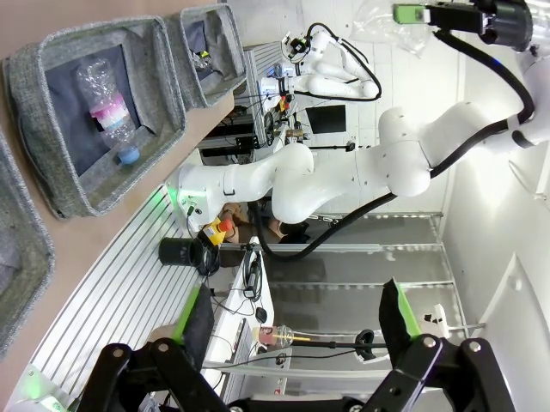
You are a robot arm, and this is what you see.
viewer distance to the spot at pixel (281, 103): 211.7 centimetres.
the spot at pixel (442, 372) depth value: 9.0 centimetres.
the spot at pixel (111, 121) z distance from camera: 37.7 centimetres.
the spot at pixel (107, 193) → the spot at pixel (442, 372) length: 41.4 centimetres.
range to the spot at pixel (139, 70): 46.6 centimetres.
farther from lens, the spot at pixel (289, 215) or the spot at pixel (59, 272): The spot at pixel (289, 215).
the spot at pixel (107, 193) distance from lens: 37.7 centimetres.
